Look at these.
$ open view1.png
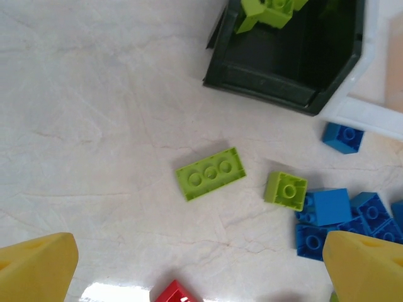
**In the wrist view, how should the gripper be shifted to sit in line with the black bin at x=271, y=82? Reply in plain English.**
The alignment correction needed for the black bin at x=271, y=82 in the gripper frame is 6.6 centimetres to the right and 3.1 centimetres up.

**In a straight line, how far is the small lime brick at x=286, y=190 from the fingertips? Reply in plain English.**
The distance separating the small lime brick at x=286, y=190 from the fingertips is 17.6 centimetres.

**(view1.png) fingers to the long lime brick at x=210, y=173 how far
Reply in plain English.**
The gap from the gripper tips to the long lime brick at x=210, y=173 is around 14.7 centimetres.

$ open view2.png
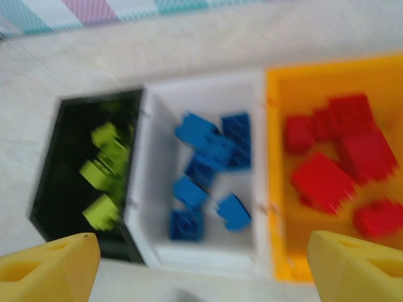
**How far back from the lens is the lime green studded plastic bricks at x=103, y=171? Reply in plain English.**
The image puts the lime green studded plastic bricks at x=103, y=171 at a depth of 30.4 centimetres.

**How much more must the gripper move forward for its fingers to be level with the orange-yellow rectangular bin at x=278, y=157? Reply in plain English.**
Along the tool axis, the orange-yellow rectangular bin at x=278, y=157 sits beyond the tool tip by 10.4 centimetres.

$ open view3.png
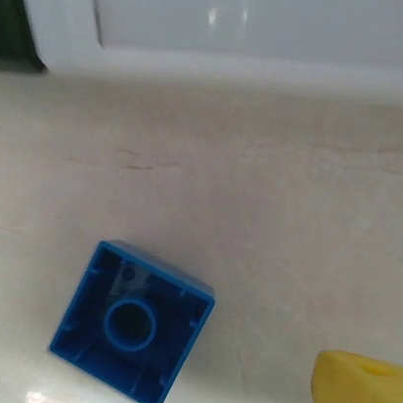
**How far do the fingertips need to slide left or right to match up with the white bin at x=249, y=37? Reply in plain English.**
The left-right offset of the white bin at x=249, y=37 with respect to the end effector is 1.9 centimetres to the right.

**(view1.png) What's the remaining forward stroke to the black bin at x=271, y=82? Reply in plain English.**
The approach-axis offset between the TCP and the black bin at x=271, y=82 is 16.0 centimetres.

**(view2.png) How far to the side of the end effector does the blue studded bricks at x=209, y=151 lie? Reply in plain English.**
Relative to the jaws, the side-to-side position of the blue studded bricks at x=209, y=151 is 0.8 centimetres to the right.

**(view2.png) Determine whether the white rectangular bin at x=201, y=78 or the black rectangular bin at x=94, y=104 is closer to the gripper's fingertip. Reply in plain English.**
Measured against the white rectangular bin at x=201, y=78 and the black rectangular bin at x=94, y=104, the gripper tips sit closer to the white rectangular bin.

